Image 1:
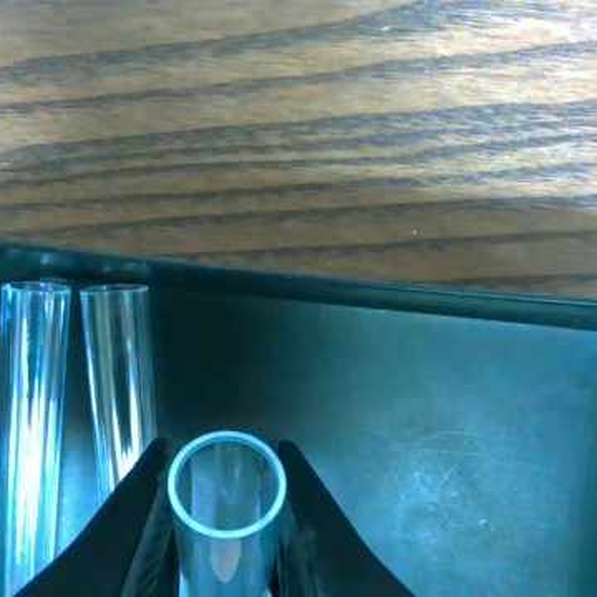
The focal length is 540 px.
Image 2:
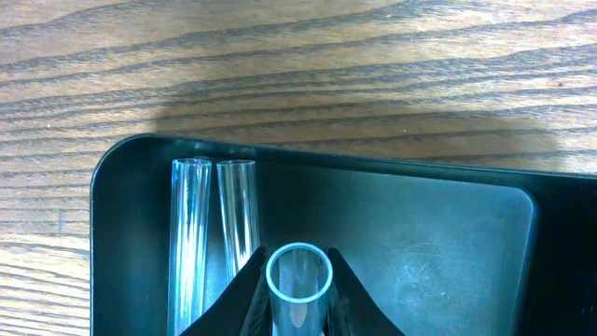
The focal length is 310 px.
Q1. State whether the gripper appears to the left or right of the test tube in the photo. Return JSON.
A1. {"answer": "right"}

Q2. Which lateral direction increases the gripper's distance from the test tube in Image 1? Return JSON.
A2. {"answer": "right"}

